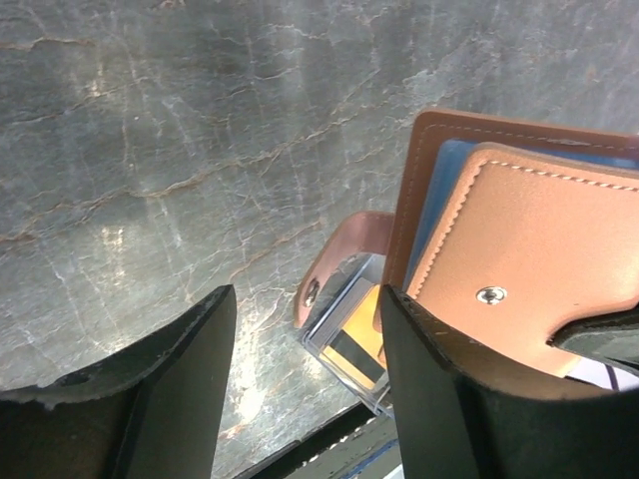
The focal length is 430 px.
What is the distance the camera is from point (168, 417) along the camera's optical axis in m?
0.079

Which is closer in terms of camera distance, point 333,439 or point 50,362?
point 50,362

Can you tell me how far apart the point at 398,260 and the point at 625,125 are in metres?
0.543

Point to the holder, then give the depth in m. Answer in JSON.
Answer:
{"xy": [562, 249], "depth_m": 0.125}

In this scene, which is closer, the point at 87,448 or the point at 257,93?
the point at 87,448

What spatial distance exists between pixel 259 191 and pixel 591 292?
13.4 centimetres

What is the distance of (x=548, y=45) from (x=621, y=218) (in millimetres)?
263

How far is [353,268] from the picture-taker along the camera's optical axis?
27.0 centimetres

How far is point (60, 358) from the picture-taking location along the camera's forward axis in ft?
0.540

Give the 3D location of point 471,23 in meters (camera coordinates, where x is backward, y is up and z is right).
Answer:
(-0.248, 0.124, 0.087)

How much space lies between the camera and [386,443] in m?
0.426

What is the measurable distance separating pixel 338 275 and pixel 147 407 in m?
0.199

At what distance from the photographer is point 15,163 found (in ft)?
0.424

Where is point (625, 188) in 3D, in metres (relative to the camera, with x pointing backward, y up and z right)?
(-0.109, 0.013, 0.077)

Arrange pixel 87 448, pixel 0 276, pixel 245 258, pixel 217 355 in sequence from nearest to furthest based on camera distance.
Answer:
pixel 87 448
pixel 217 355
pixel 0 276
pixel 245 258

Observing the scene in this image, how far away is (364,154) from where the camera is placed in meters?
0.233

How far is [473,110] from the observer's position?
28.7 centimetres

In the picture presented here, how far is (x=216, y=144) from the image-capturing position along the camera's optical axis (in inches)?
6.78
